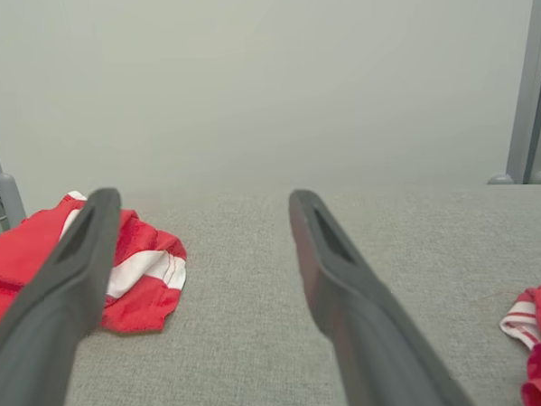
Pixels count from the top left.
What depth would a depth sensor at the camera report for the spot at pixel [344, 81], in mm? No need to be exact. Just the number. 723
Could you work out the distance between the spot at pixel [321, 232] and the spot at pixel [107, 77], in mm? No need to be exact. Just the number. 774
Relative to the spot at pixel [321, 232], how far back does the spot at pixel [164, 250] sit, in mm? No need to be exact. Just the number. 263
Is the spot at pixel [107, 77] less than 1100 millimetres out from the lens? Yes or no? yes
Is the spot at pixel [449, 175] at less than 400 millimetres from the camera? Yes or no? no
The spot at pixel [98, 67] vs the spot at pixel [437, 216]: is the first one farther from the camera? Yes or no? yes
